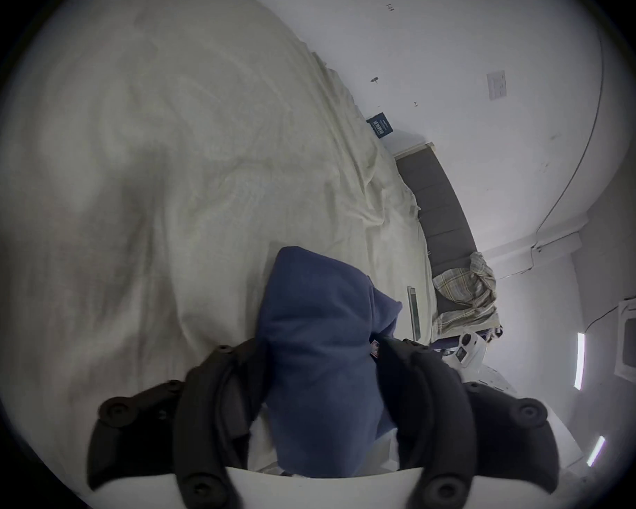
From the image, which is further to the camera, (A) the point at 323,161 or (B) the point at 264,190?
(A) the point at 323,161

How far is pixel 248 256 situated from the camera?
0.130 m

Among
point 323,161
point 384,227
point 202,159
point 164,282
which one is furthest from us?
point 384,227

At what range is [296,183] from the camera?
7.66 inches

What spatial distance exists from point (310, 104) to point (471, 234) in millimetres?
974

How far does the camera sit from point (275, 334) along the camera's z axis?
0.116 m

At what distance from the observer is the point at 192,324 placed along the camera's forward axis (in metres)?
0.088

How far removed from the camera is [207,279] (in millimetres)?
102

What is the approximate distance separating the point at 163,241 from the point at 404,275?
0.548 metres

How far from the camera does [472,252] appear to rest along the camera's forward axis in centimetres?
78.6

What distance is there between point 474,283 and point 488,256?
4186mm

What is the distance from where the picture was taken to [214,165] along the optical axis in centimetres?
11.8

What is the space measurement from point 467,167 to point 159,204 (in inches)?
79.33

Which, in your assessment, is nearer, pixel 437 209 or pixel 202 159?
pixel 202 159

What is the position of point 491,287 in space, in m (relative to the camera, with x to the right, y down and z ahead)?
(0.779, 0.149, 0.657)

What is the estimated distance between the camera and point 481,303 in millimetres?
665

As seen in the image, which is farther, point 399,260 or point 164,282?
point 399,260

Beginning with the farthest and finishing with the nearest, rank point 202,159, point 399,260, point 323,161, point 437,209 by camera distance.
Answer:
point 437,209 → point 399,260 → point 323,161 → point 202,159

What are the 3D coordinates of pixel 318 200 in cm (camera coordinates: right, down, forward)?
(0.0, -6.2, 22.3)

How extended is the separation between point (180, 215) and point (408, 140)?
1.487 metres

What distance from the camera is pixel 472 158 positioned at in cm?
120.7

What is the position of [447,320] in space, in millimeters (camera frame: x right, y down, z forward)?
(588, 301, 746)

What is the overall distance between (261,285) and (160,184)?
9.1cm
